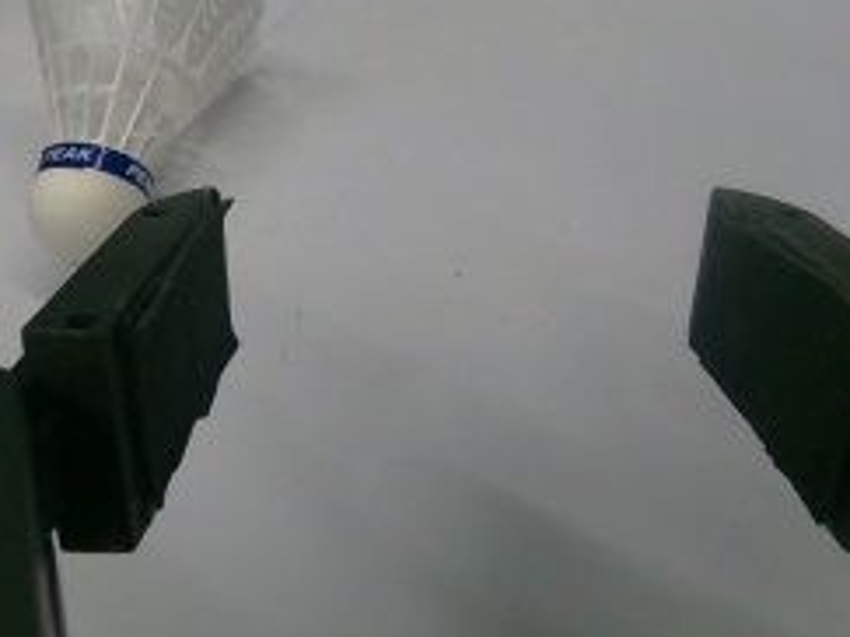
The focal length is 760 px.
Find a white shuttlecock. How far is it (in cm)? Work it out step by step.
Position in the image: (148, 5)
Opposite edges: (46, 83), (231, 78)
Apparent size = sqrt((231 - 46)**2 + (83 - 78)**2) = 185 px
True size ~ 4.4 cm
Depth = focal length * true size / apparent size = 760 * 4.4 / 185 = 18.1 cm
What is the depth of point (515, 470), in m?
0.14
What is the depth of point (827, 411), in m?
0.08
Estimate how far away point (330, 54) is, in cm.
22.9
